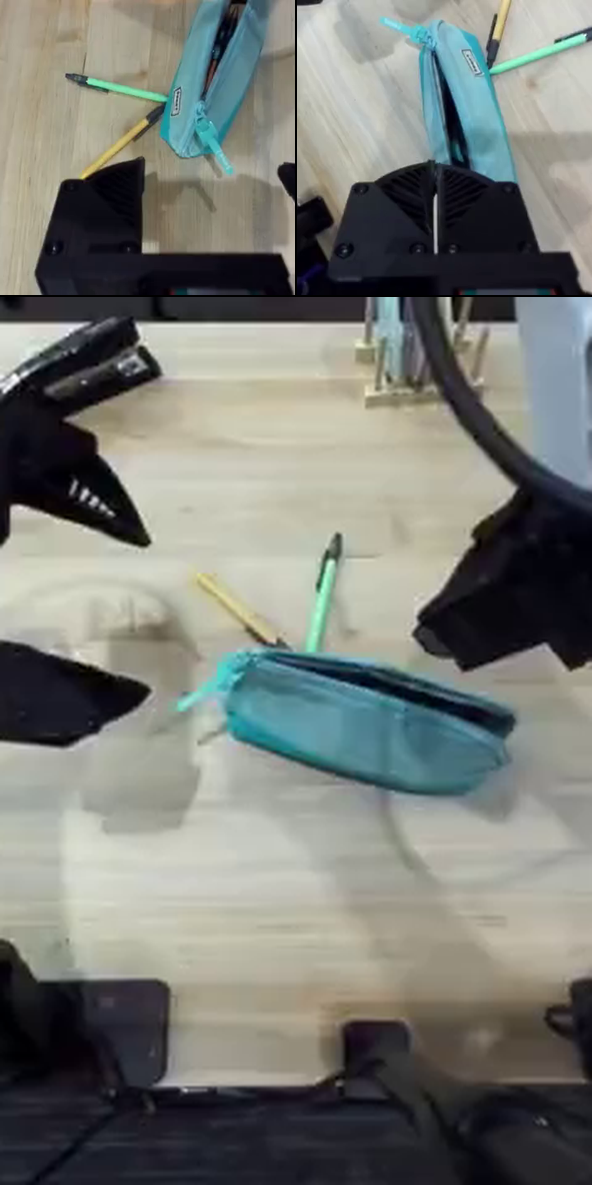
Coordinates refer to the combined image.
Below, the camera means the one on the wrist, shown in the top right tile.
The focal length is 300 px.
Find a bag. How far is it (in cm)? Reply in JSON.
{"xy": [463, 107], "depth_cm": 29.1}
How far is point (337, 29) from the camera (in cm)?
40.9
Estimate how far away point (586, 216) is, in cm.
36.2
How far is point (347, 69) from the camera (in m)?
0.410
